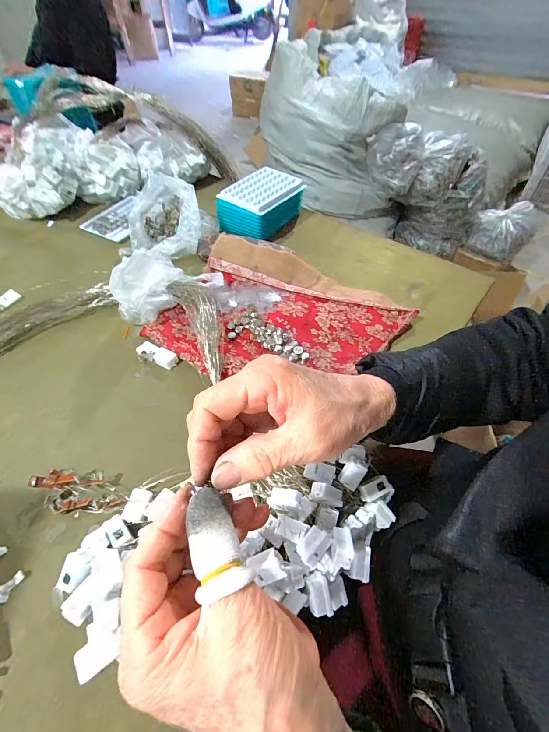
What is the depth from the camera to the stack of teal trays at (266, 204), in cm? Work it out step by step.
Edges: (215, 203), (301, 203)
Real size parallel to the image plane ≈ 14.9 cm
Size in the image = 301 - 215 = 86 px
Focal length ≈ 330 px
Depth = focal length · real size / size in the image = 330 · 14.9 / 86 = 57.2 cm
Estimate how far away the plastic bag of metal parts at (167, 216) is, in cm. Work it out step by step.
Edges: (129, 224), (217, 224)
Real size parallel to the image plane ≈ 13.8 cm
Size in the image = 217 - 129 = 88 px
Depth = focal length · real size / size in the image = 330 · 13.8 / 88 = 51.8 cm
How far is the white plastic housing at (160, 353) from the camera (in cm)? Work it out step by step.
Edges: (137, 346), (177, 364)
Real size parallel to the image plane ≈ 5.4 cm
Size in the image = √((177 - 137)² + (364 - 346)²) = 44 px
Depth = focal length · real size / size in the image = 330 · 5.4 / 44 = 40.5 cm
